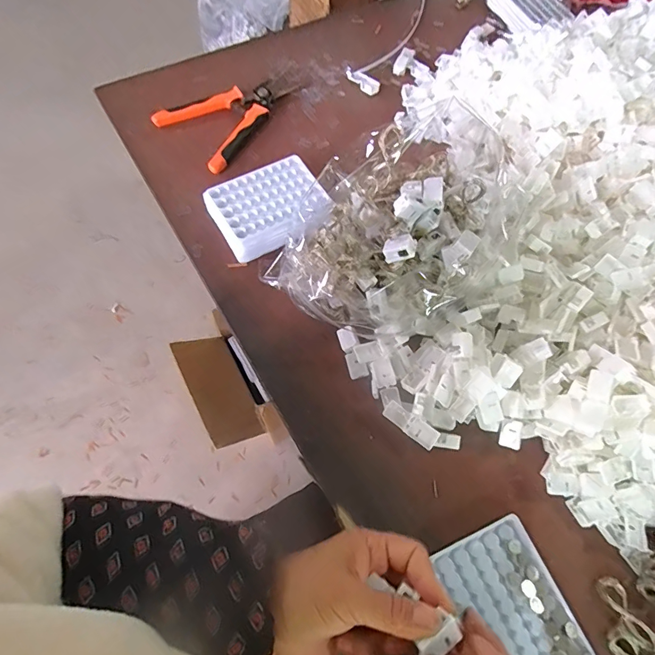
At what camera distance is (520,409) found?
400 millimetres

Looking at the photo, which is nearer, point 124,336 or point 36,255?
point 124,336

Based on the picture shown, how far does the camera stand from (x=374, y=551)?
0.287 m

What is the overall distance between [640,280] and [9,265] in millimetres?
1640

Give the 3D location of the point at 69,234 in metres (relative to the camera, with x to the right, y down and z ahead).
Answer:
(-0.850, -0.306, 1.380)

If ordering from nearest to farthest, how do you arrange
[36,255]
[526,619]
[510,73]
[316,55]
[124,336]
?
[526,619]
[510,73]
[316,55]
[124,336]
[36,255]

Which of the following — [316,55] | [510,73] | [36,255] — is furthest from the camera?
[36,255]

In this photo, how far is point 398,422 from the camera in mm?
403

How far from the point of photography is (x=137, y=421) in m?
1.131

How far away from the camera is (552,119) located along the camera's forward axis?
0.501 metres

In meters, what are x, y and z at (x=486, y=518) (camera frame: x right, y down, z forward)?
(0.145, 0.174, 0.382)

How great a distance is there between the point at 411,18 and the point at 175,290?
0.929 m

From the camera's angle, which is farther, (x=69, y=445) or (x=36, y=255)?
(x=36, y=255)

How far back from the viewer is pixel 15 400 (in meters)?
1.131

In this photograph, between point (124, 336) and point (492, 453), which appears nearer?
point (492, 453)

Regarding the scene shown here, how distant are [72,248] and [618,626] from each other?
1.572 m

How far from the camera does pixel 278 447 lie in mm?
1109

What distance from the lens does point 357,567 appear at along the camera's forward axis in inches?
10.77

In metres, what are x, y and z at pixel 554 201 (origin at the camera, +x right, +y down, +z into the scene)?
(0.254, -0.141, 0.468)

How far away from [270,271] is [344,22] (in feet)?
1.650

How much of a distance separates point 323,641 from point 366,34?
81.6 centimetres

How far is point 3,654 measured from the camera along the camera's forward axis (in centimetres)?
17.0

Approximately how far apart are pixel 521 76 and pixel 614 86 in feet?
0.349
